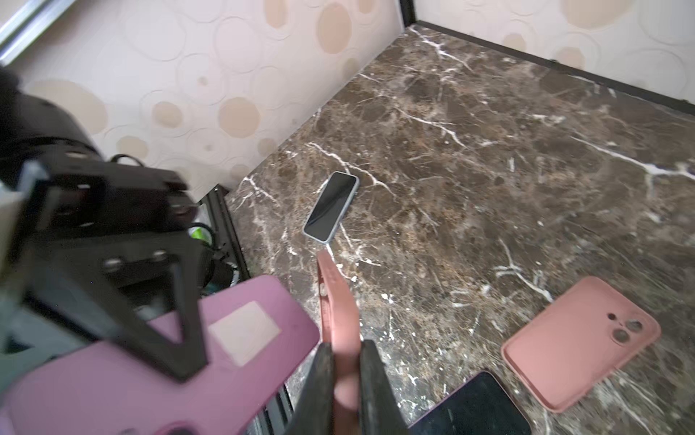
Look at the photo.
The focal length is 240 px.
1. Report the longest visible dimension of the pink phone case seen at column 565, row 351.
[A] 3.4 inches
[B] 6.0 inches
[B]
